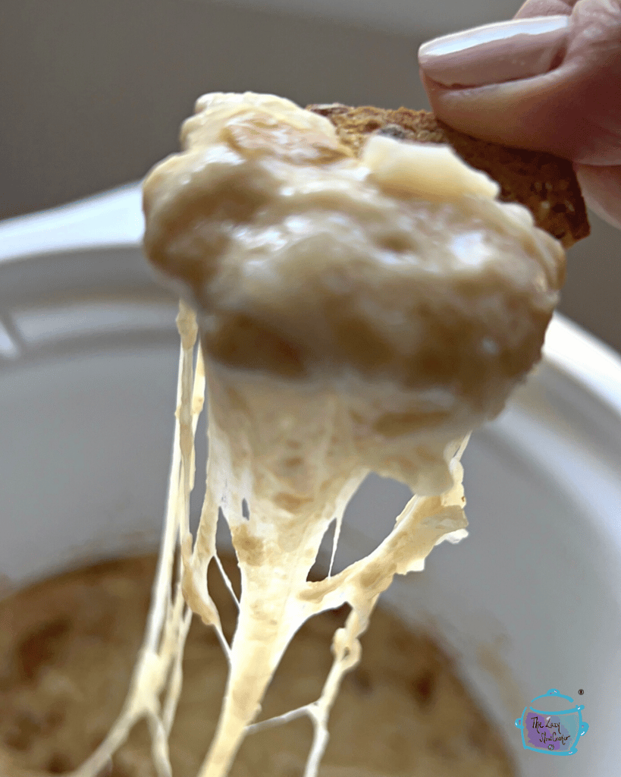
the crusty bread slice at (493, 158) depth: 0.134 m
